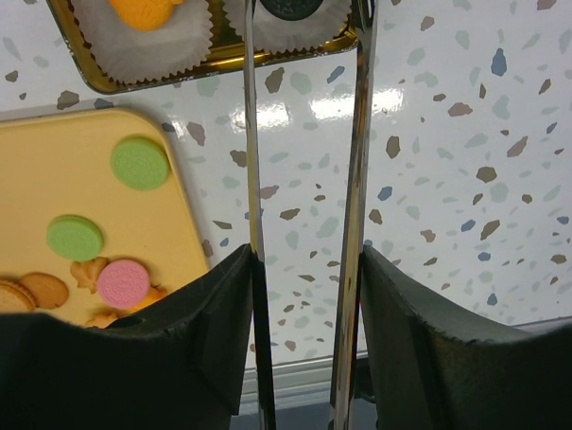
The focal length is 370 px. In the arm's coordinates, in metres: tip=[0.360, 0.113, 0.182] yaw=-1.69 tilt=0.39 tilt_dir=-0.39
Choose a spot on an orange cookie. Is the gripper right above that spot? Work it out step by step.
Orange cookie: pixel (49, 290)
Spot straight below the gripper: (285, 128)
Gap right in the image ~ -0.228 m
Gap up in the image ~ -0.146 m
Image right, in the arm's axes = (cos(yaw), sin(yaw)) = (cos(-1.69), sin(-1.69)) = (-0.119, -0.993)
Image up, in the arm's axes = (-sin(yaw), cos(yaw)) = (0.993, -0.119)
Move = gap right * image right + gap up * image up = -0.228 * (-0.119, -0.993) + (-0.146) * (0.993, -0.119) = (-0.118, 0.244) m
Goal = tip + move = (0.360, 0.113) + (-0.118, 0.244) = (0.242, 0.357) m
Length of the move = sqrt((-0.118)**2 + 0.244**2) = 0.271 m
Lined up (within 0.02 m)? 0.271 >= 0.02, so no
